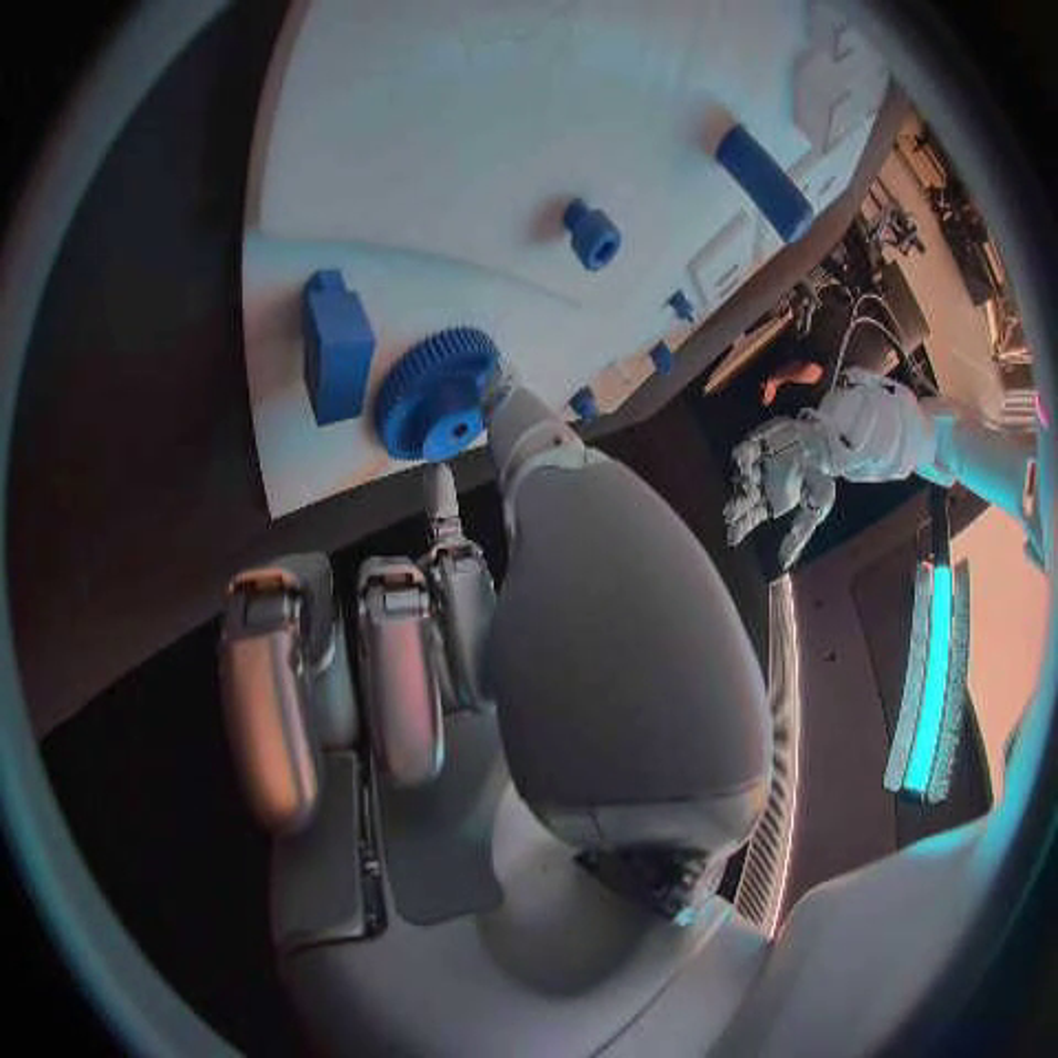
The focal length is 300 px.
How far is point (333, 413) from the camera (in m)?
0.07
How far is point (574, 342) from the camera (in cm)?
17.0
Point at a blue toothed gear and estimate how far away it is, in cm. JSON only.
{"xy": [428, 406], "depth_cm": 11.3}
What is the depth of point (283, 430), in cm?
8.5
